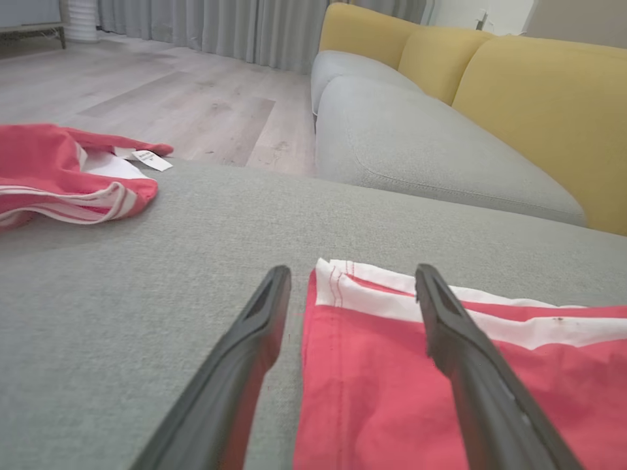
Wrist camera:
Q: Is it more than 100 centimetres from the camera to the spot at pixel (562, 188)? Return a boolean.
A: false
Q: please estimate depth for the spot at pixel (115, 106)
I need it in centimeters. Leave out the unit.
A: 157.7
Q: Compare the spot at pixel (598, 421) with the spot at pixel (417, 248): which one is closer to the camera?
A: spot at pixel (598, 421)
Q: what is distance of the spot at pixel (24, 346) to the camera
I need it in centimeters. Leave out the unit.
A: 16.7
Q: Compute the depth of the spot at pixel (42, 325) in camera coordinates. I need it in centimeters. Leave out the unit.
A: 17.7
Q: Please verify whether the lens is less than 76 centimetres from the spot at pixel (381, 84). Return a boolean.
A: false
